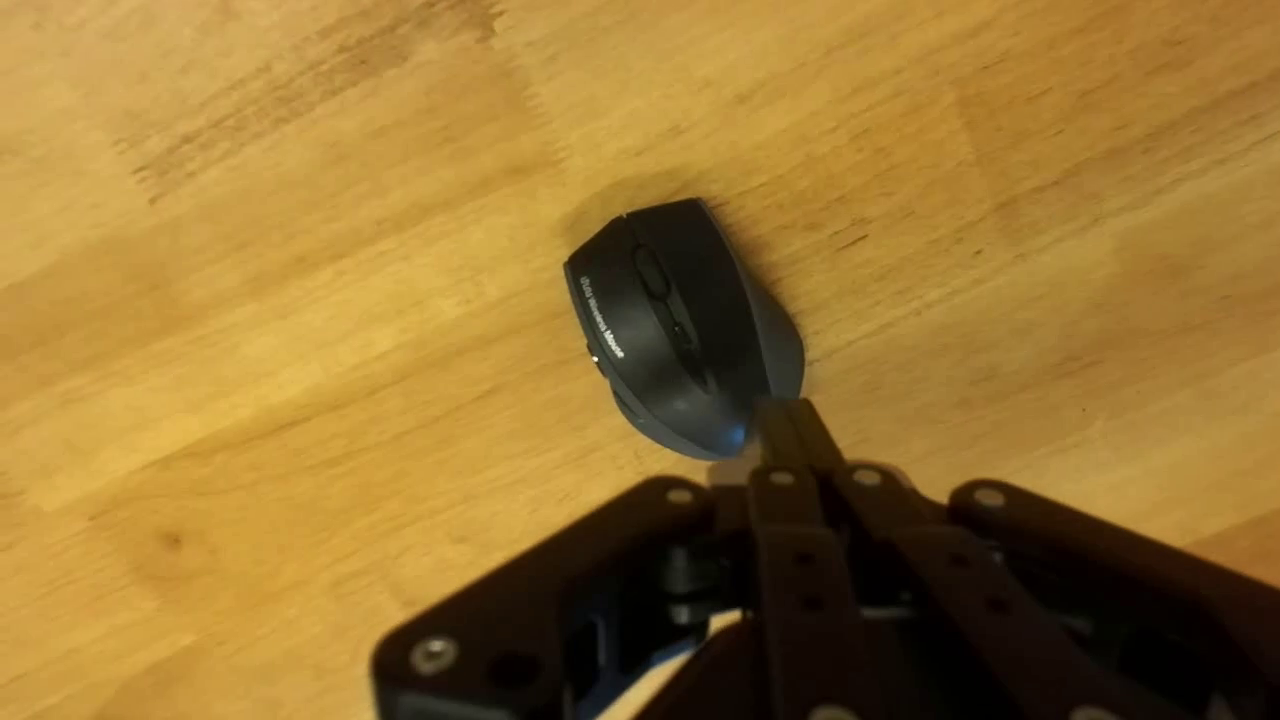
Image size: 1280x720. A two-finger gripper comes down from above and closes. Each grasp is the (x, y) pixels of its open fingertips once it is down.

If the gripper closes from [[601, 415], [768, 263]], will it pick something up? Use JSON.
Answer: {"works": true}

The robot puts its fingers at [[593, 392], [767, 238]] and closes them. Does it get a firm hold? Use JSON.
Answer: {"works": true}

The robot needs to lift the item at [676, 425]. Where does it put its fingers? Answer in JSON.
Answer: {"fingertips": [[591, 411], [785, 263]]}

